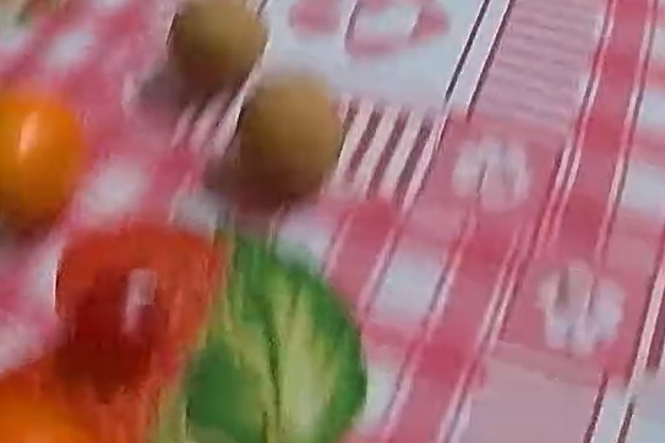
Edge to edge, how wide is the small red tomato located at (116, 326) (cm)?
2.1
